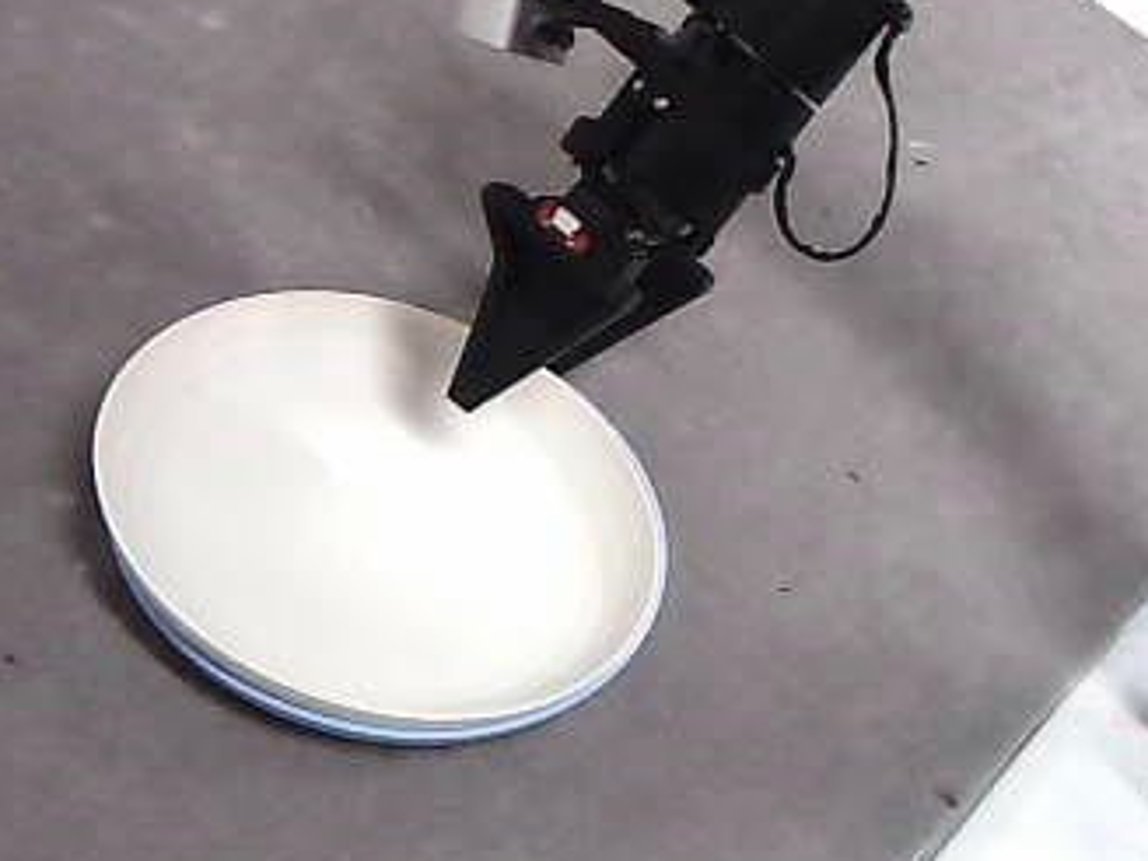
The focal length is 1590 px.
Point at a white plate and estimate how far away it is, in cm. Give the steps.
Location: (390, 561)
Endpoints: (110, 390), (633, 651)
Span in the image = sqrt((633 - 110)**2 + (651 - 390)**2) = 585 px
True span ~ 20.4 cm
Depth = focal length * true span / span in the image = 1590 * 20.4 / 585 = 55.4 cm
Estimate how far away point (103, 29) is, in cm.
73.1
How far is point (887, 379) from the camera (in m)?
0.744
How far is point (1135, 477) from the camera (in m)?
0.755
